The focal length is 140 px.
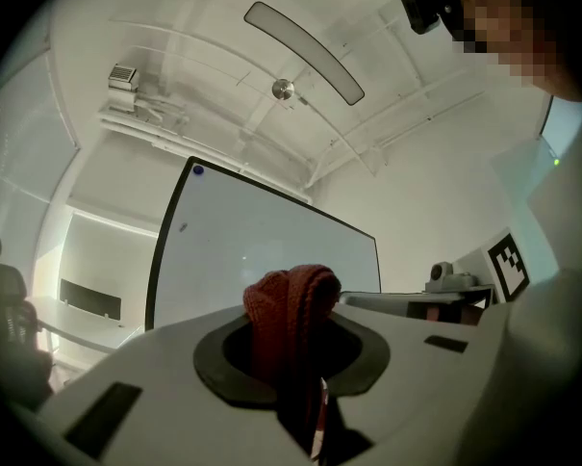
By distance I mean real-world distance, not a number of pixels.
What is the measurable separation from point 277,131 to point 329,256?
2.353m

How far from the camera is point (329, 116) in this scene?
1.801 m

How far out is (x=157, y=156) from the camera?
139.7cm

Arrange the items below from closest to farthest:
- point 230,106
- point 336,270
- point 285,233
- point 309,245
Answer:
point 285,233 → point 309,245 → point 336,270 → point 230,106

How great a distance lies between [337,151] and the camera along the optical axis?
229.5 cm

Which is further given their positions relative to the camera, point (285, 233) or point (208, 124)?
point (208, 124)

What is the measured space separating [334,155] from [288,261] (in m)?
2.523

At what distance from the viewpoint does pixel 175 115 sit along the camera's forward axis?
1.182 meters

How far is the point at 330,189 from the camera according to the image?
2.774 m

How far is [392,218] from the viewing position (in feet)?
5.715

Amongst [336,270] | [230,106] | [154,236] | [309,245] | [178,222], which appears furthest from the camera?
[230,106]

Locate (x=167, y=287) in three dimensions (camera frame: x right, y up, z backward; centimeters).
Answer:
(-26.9, -12.2, -25.1)

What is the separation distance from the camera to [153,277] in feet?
0.771

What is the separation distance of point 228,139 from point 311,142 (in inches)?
56.58

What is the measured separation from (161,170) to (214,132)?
3.584 ft

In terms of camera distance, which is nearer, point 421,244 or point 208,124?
point 421,244

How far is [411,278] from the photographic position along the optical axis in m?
1.393

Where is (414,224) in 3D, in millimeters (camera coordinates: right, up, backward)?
(1520, 91, -1499)

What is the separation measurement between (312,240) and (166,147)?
80.24 inches

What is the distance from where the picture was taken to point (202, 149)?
4.812 feet

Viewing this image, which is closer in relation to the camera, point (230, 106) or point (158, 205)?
point (158, 205)

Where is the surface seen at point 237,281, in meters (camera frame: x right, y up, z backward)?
(-0.140, -0.128, -0.358)

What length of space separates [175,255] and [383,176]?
253.5 centimetres
